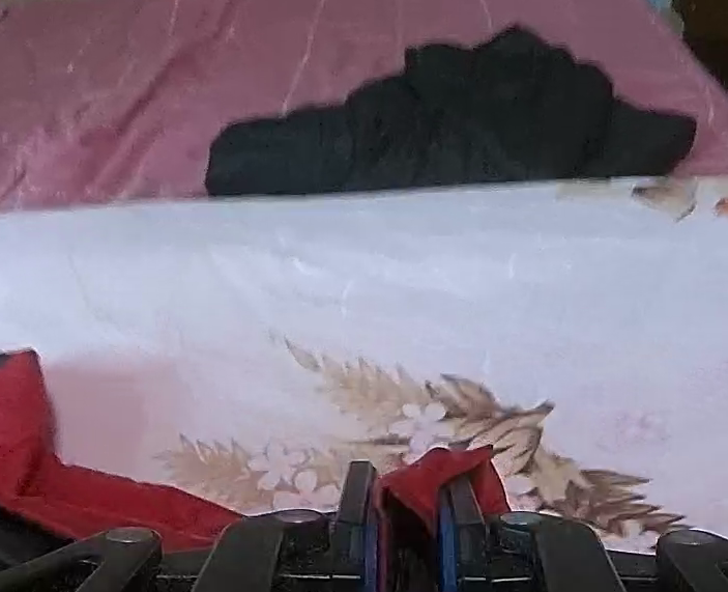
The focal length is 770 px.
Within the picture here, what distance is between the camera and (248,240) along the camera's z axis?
0.353 meters

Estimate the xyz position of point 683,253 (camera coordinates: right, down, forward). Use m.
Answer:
(0.148, -0.020, 0.336)

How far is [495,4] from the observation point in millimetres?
1265

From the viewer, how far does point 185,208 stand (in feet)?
1.255

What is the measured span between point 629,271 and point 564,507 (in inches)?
5.10

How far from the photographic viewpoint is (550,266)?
332 mm

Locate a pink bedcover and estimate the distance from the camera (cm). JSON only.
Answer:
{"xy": [200, 76], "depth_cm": 107.4}

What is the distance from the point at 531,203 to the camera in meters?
0.374

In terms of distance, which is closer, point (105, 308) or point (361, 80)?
point (105, 308)

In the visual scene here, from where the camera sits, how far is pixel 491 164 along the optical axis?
28.70 inches

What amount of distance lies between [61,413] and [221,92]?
815mm

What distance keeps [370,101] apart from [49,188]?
38.1cm

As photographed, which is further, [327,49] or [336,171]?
[327,49]

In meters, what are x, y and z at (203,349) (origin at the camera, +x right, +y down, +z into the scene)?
(-0.064, 0.021, 0.302)

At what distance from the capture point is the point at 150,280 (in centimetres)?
33.2

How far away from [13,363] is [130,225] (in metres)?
0.123

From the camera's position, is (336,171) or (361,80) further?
(361,80)

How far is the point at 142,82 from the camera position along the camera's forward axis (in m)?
1.029

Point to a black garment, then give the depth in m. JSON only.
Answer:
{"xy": [459, 119], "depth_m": 0.792}
